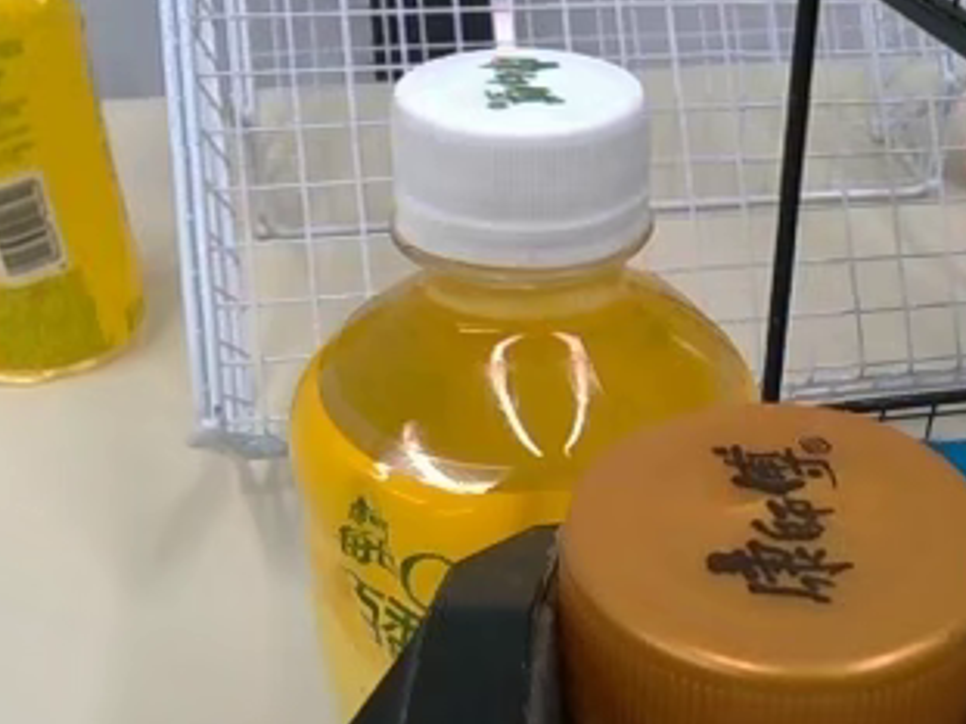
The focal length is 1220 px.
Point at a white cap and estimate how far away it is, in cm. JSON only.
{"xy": [517, 147], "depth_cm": 12.6}
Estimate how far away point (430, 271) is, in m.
0.141
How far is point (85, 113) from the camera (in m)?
0.334
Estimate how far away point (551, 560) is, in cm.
8.2
